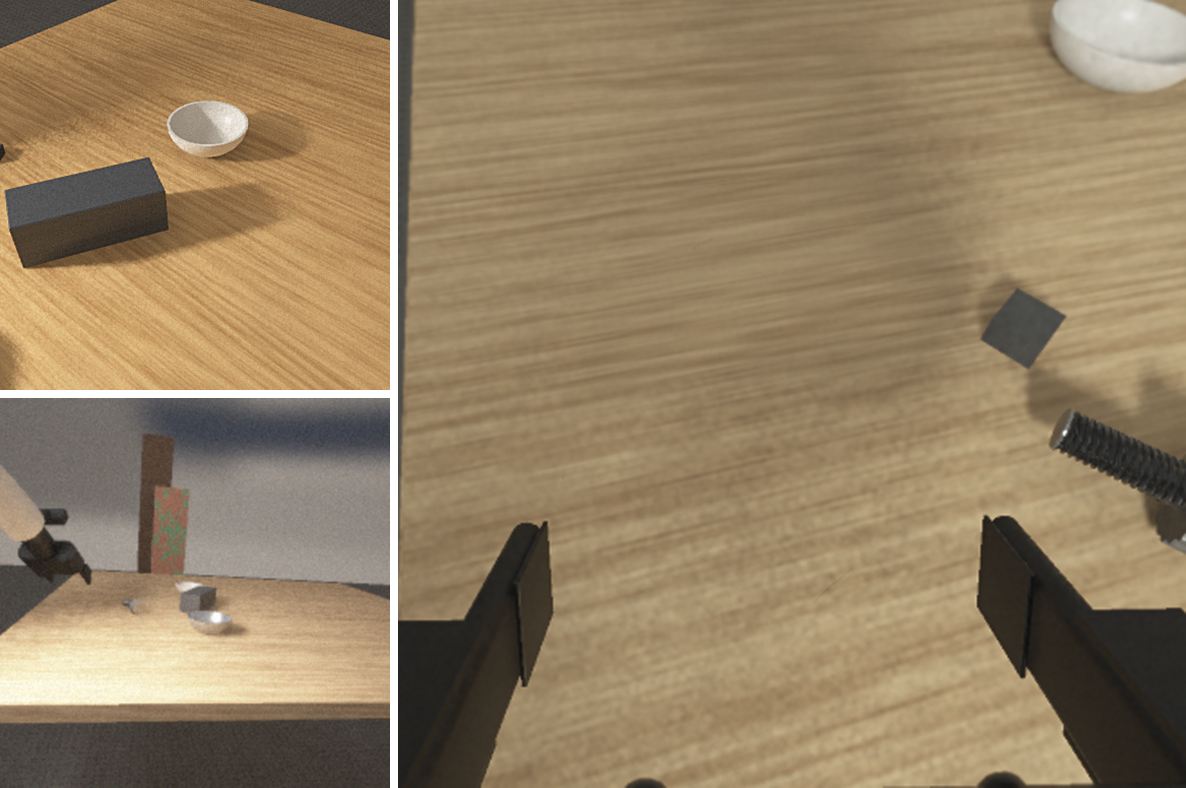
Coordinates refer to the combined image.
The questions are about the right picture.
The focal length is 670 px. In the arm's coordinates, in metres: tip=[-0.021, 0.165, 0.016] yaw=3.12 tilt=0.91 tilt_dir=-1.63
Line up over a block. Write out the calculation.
Block: at (1022, 327)
Going straight down, the gripper lands at: (736, 659)
Error right in the picture ≈ 0.117 m
Error up in the picture ≈ 0.117 m
Picture right, in the arm's axes = (cos(yaw), sin(yaw)) = (cos(3.12), sin(3.12)) = (-1.000, 0.022)
Picture up, in the arm's axes = (-sin(yaw), cos(yaw)) = (-0.022, -1.000)
Move = error right × picture right + error up × picture up = 0.117 × (-1.000, 0.022) + 0.117 × (-0.022, -1.000) = (-0.120, -0.114) m
New position = tip + move = (-0.021, 0.165) + (-0.120, -0.114) = (-0.141, 0.051) m
Distance to move = √((-0.120)² + (-0.114)²) = 0.166 m
Lined up before moving (within 0.02 m)? 0.166 ≥ 0.02, so no
